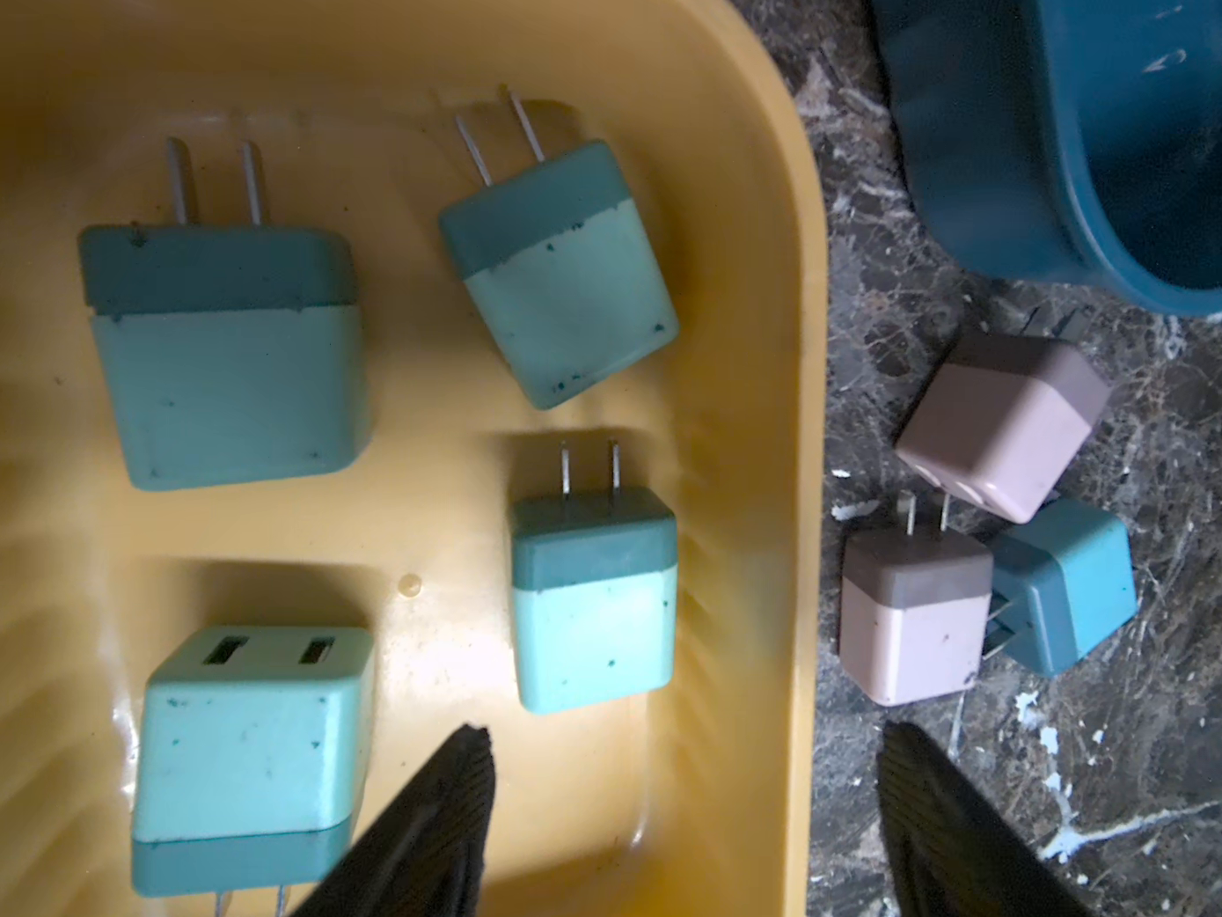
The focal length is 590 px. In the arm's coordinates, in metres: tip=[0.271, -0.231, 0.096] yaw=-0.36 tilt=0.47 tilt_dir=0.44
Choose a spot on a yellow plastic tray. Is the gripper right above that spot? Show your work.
Yellow plastic tray: pixel (54, 35)
Where the gripper would land: (610, 608)
Gap right in the picture ≈ -0.094 m
Gap up in the picture ≈ 0.112 m
Picture right, in the arm's axes = (cos(yaw), sin(yaw)) = (cos(-0.36), sin(-0.36)) = (0.936, -0.352)
Picture up, in the arm's axes = (-sin(yaw), cos(yaw)) = (0.352, 0.936)
Move = gap right × picture right + gap up × picture up = -0.094 × (0.936, -0.352) + 0.112 × (0.352, 0.936) = (-0.049, 0.138) m
Target = tip + move = (0.271, -0.231) + (-0.049, 0.138) = (0.222, -0.093) m
Length of the move = √((-0.049)² + 0.138²) = 0.146 m
Lined up (within 0.02 m)? 0.146 ≥ 0.02, so no
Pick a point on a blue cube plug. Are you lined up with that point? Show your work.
Blue cube plug: pixel (1064, 599)
Where the gripper would land: (610, 608)
Gap right in the picture ≈ 0.150 m
Gap up in the picture ≈ -0.018 m
Picture right, in the arm's axes = (cos(yaw), sin(yaw)) = (cos(-0.36), sin(-0.36)) = (0.936, -0.352)
Picture up, in the arm's axes = (-sin(yaw), cos(yaw)) = (0.352, 0.936)
Move = gap right × picture right + gap up × picture up = 0.150 × (0.936, -0.352) + (-0.018) × (0.352, 0.936) = (0.134, -0.070) m
Target = tip + move = (0.271, -0.231) + (0.134, -0.070) = (0.405, -0.301) m
Length of the move = √(0.134² + (-0.070)²) = 0.151 m
Lined up (within 0.02 m)? 0.151 ≥ 0.02, so no
